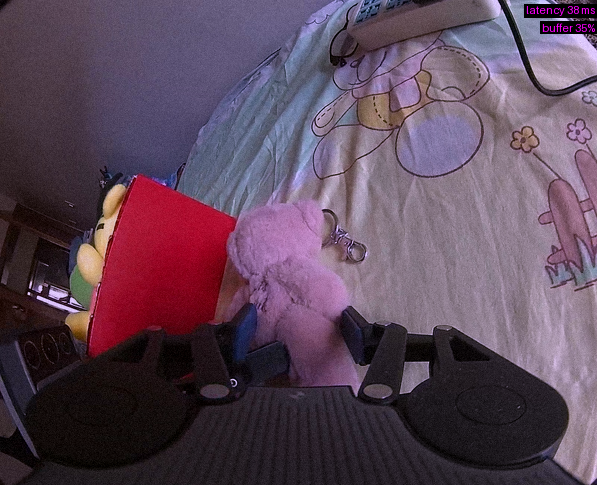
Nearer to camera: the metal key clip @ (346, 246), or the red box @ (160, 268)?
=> The metal key clip.
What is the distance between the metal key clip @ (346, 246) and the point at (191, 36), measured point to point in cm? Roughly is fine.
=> 56 cm.
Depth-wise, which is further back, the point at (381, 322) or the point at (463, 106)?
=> The point at (463, 106).
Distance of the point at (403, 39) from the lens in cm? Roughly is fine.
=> 20 cm.
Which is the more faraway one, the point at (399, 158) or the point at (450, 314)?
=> The point at (399, 158).
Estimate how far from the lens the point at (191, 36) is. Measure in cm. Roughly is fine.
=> 43 cm.
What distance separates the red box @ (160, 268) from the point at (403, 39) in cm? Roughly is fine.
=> 32 cm.
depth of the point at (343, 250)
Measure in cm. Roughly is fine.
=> 18 cm.
